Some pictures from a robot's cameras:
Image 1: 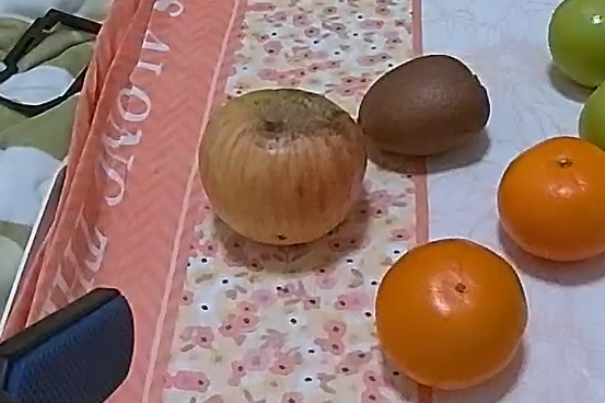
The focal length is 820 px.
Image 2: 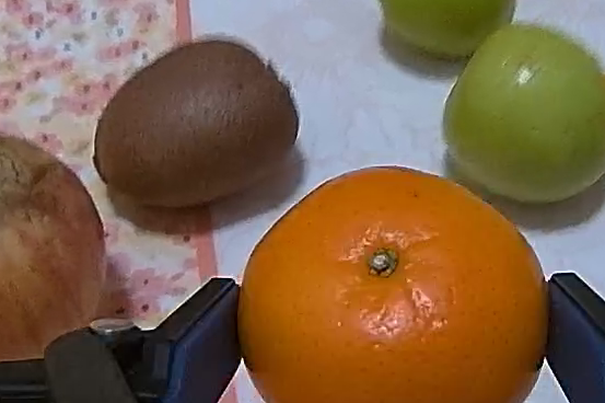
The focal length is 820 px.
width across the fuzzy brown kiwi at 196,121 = 6.4 centimetres
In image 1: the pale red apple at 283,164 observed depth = 33.2 centimetres
